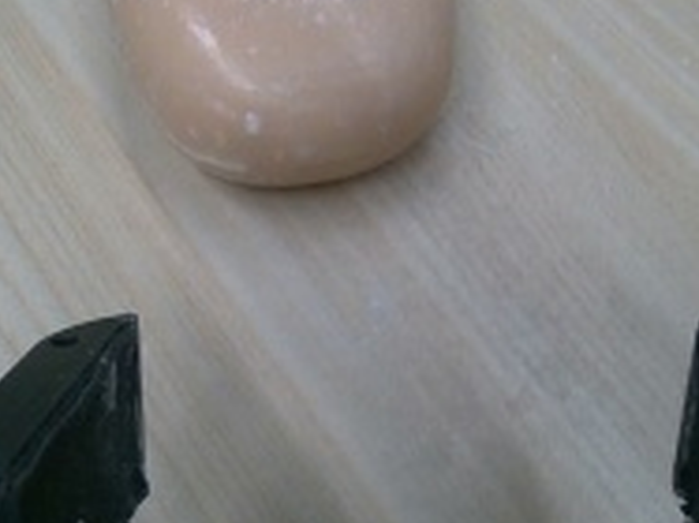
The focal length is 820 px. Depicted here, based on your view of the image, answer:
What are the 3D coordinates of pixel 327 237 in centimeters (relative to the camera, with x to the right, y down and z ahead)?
(-0.4, -0.4, 14.2)

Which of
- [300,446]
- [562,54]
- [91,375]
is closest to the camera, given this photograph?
[91,375]

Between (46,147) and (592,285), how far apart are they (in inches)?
3.90

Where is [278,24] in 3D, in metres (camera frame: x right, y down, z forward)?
(-0.011, -0.036, 0.126)

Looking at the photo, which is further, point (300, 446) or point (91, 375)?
point (300, 446)

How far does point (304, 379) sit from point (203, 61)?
0.05 metres

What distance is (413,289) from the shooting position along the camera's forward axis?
0.458 feet

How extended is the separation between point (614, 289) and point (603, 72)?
44mm

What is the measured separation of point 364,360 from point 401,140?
0.120ft

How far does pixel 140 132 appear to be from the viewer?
0.481 ft

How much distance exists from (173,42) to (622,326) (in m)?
0.09

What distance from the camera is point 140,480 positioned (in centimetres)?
9.3

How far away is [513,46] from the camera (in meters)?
0.16

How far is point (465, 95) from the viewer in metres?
0.15

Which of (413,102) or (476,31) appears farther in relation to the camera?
(476,31)

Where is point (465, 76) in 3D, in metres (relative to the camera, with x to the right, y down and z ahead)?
(0.022, -0.035, 0.156)

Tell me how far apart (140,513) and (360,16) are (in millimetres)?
84

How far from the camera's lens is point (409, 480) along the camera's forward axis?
0.13m

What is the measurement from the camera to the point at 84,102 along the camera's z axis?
14.8 cm

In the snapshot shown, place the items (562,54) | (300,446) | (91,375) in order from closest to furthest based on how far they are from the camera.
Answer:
(91,375) → (300,446) → (562,54)

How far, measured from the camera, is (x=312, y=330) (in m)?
0.14

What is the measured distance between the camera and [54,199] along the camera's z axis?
5.54 inches

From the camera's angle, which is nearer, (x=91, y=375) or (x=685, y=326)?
(x=91, y=375)
